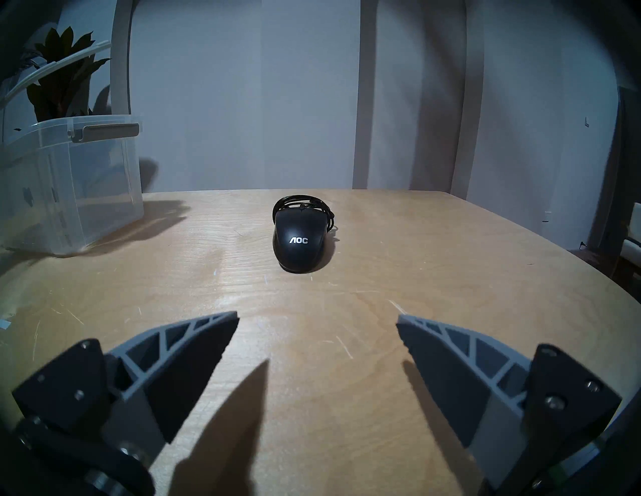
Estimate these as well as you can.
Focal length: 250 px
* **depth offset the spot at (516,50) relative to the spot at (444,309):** 0.985 m
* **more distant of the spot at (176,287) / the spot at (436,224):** the spot at (436,224)
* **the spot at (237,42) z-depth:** 1.170 m
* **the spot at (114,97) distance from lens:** 1.041 m
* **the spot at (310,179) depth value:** 1.361 m
